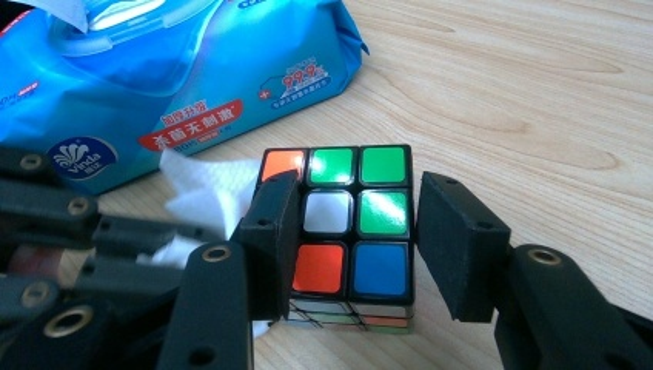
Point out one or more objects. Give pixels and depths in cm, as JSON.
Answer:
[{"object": "puzzle cube", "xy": [339, 232], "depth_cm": 9.3}]

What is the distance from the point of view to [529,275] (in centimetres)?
6.2

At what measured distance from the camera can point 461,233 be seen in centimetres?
7.4

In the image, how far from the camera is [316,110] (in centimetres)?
21.5

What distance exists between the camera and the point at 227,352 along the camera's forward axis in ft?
0.151

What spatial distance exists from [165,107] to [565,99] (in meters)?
0.216

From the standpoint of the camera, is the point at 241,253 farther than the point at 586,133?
No

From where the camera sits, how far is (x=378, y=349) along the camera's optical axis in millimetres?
137

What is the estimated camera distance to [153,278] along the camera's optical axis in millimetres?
80

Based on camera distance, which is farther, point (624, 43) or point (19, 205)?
point (624, 43)

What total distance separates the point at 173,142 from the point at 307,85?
0.084 metres

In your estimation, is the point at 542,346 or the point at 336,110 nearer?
the point at 542,346

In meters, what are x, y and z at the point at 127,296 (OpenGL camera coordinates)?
(-0.047, -0.026, -0.078)

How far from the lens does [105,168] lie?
0.617ft

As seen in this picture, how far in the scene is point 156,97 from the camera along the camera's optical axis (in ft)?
0.560

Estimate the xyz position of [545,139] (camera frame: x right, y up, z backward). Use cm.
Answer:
(11.4, 2.3, -17.2)

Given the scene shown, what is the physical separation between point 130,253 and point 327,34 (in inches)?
5.58

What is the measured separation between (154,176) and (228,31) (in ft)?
0.341
